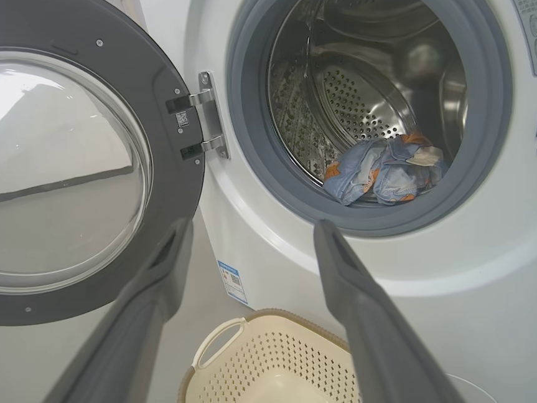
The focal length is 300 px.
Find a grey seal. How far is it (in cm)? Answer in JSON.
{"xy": [491, 110], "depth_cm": 25.1}
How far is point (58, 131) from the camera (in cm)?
37.1
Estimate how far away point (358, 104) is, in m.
0.692
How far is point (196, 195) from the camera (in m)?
0.504
